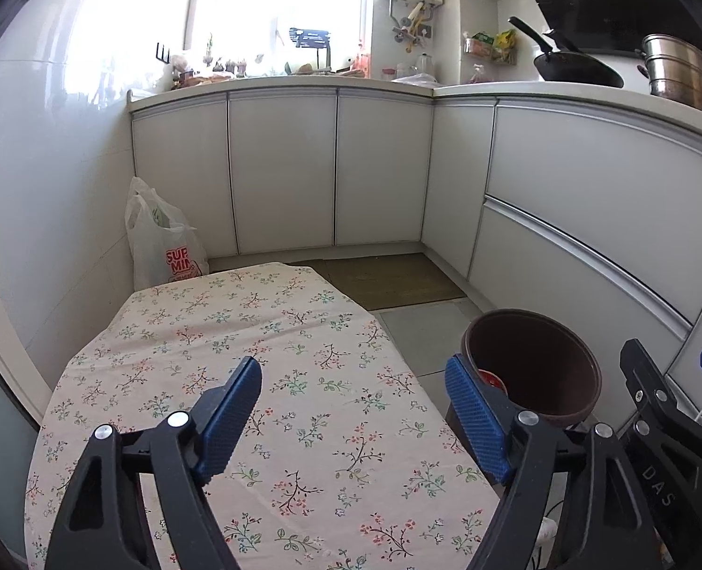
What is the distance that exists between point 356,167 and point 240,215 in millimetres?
486

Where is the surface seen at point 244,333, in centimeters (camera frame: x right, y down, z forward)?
(-17.8, 8.1, 45.6)

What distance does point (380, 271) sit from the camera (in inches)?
47.23

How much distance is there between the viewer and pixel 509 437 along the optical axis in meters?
0.065

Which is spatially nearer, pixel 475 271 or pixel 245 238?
pixel 475 271

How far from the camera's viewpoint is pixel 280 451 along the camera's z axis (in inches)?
11.11

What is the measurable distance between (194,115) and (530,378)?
1.276 metres

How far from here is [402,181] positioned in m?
1.137

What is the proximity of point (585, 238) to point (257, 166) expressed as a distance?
3.442 feet

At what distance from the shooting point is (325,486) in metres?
0.248

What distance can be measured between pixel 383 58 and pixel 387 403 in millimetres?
1721

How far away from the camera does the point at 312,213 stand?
3.677ft

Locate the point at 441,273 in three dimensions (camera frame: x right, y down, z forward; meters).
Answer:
(0.388, -0.050, 1.208)

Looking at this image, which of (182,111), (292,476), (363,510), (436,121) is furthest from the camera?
(436,121)

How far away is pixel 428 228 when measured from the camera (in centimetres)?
121.7

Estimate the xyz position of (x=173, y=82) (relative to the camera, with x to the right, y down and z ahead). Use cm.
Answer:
(-90.0, -102.7, 98.4)

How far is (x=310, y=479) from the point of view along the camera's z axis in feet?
0.835

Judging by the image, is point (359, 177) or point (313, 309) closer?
point (313, 309)

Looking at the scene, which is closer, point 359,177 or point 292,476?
point 292,476

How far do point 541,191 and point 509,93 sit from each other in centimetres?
29.9

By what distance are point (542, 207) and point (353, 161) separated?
71.2 centimetres

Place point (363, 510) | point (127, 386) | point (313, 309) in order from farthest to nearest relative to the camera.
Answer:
point (313, 309), point (127, 386), point (363, 510)

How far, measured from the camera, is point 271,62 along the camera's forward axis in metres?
1.189
